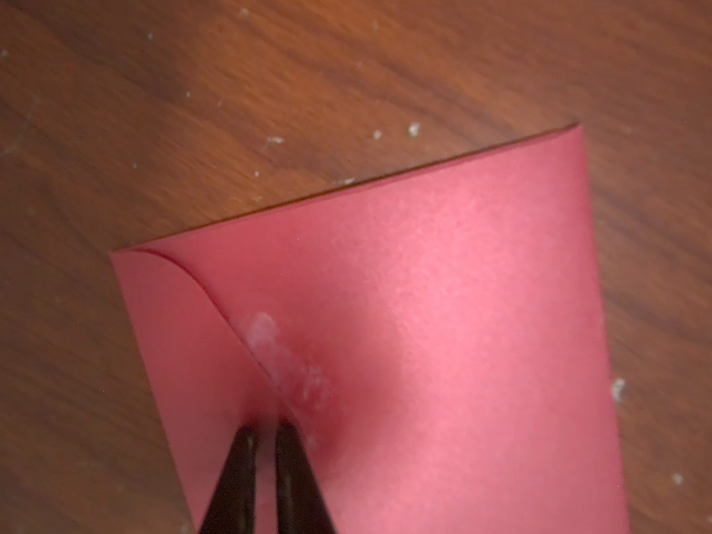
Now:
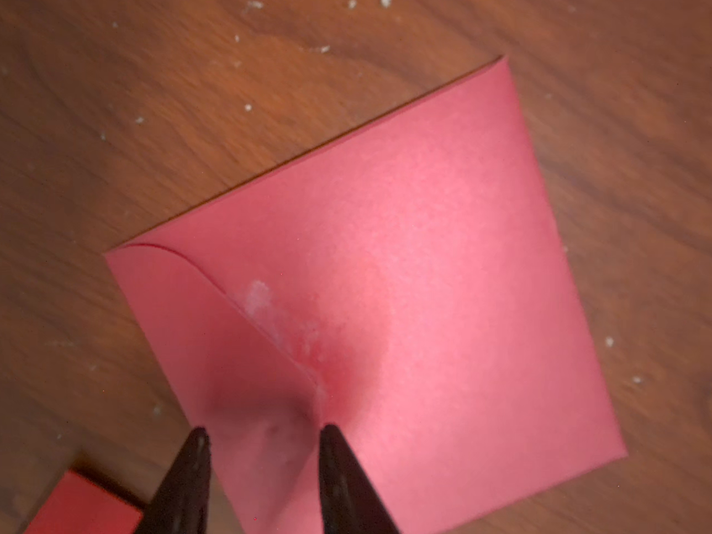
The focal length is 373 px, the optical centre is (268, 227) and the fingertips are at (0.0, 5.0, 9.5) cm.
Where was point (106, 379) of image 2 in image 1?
[134, 499]
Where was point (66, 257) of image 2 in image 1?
[93, 384]
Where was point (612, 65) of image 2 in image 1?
[676, 187]
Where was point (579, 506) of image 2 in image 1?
out of view
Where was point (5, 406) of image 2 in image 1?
[40, 520]
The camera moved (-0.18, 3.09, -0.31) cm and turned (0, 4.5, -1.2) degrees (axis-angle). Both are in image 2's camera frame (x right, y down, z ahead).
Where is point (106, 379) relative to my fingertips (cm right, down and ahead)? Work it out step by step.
Same point in image 1: (134, 499)
Lens distortion: small
Corrected for the turn = (134, 499) rotated by (0, -4.5, 1.2) degrees = (94, 505)
Parallax in y = 505 - 379 = 126 px
Pixels from centre = 505 - 227 = 278 px
Depth = (focal length * move down - pixels from centre * move ahead) / parallax = (373 * 3.09 - 278 * (-0.31)) / 126 = (1152.57 - (-86.18)) / 126 = 1238.75 / 126 = 9.8 cm
Right of the camera: about -4.3 cm
Down from the camera: about 3.7 cm
From the fingertips = (right, down, depth) - fingertips = (-4.3, 3.7, 9.8) - (0.0, 5.0, 9.5) = (-4.3, -1.3, 0.3) cm
Between the fingers? maybe
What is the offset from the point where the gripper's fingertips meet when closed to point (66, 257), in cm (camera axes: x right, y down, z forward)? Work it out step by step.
Same point in image 1: (93, 384)
Lens distortion: small
Corrected for the turn = (93, 384) rotated by (0, -4.5, 1.2) degrees = (52, 386)
Parallax in y = 386 - 257 = 129 px
Pixels from centre = 386 - 227 = 159 px
Depth = (focal length * move down - pixels from centre * move ahead) / parallax = (373 * 3.09 - 159 * (-0.31)) / 129 = (1152.57 - (-49.29)) / 129 = 1201.86 / 129 = 9.3 cm
Right of the camera = (x - centre x) * depth / focal length = (66 - 268) * 9.3 / 373 = -5.0 cm
Down from the camera = (y - centre y) * depth / focal length = (257 - 227) * 9.3 / 373 = 0.7 cm
From the fingertips = (right, down, depth) - fingertips = (-5.0, 0.7, 9.3) - (0.0, 5.0, 9.5) = (-5.0, -4.3, -0.2) cm
Between the fingers? no
